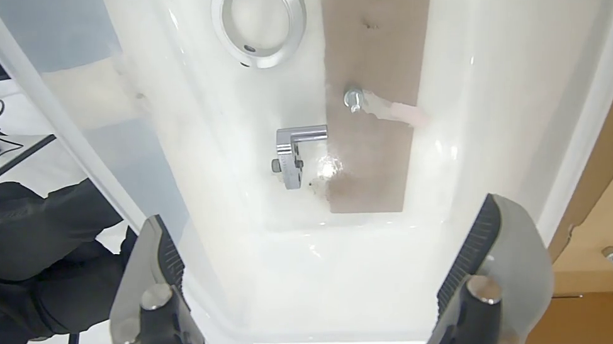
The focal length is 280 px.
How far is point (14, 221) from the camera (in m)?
0.633
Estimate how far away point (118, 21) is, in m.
0.161
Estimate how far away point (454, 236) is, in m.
0.285
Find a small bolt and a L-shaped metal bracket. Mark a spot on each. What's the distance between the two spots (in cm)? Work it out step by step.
Small bolt: at (354, 97), depth ≈ 19.2 cm
L-shaped metal bracket: at (292, 153), depth ≈ 21.1 cm
Gap in the image plane ≈ 5.7 cm
Depth gap = 21.1 - 19.2 = 1.9 cm
Distance = √(gap in the image plane² + depth gap²) = √(5.7² + 1.9²) = 6.0 cm
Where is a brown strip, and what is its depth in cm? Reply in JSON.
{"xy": [374, 4], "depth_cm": 15.8}
